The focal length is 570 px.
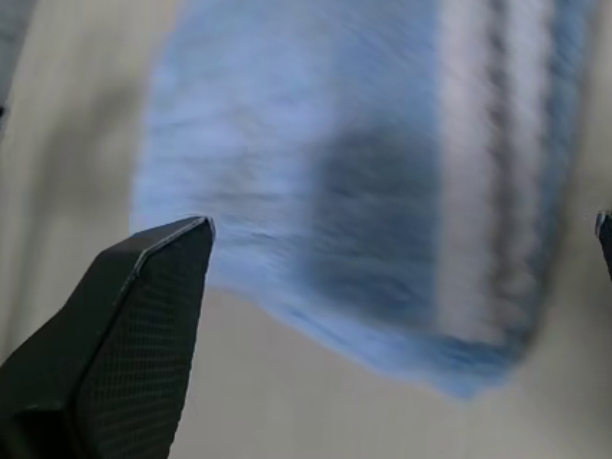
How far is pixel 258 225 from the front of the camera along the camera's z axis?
6.39 inches

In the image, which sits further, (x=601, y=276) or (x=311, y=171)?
(x=311, y=171)

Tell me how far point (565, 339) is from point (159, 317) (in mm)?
71

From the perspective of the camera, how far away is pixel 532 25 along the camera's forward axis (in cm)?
10.6

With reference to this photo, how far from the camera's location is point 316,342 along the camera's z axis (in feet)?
0.50

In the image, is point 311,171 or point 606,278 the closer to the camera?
point 606,278

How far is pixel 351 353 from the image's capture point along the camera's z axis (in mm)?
138

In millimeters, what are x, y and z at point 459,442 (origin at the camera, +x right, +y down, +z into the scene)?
(32, 44, 117)

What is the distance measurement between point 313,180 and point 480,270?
0.168 ft

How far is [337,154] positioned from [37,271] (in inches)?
13.98

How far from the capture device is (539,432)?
0.10m

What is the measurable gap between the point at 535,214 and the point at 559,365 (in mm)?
28

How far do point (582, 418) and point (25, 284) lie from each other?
43.7 centimetres

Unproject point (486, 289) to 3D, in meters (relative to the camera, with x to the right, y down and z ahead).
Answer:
(0.036, 0.012, 0.111)

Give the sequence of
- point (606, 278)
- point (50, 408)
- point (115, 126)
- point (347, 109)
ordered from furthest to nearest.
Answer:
point (115, 126), point (347, 109), point (606, 278), point (50, 408)

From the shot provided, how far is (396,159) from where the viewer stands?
4.85 inches

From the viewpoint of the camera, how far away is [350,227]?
0.439 ft

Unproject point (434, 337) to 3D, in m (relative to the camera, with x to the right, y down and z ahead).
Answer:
(0.027, 0.022, 0.118)

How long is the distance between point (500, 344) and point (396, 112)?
0.176 feet

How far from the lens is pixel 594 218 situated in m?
0.10

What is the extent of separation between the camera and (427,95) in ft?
0.39

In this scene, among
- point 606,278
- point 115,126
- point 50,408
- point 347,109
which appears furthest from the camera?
point 115,126

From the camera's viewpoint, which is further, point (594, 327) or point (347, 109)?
point (347, 109)
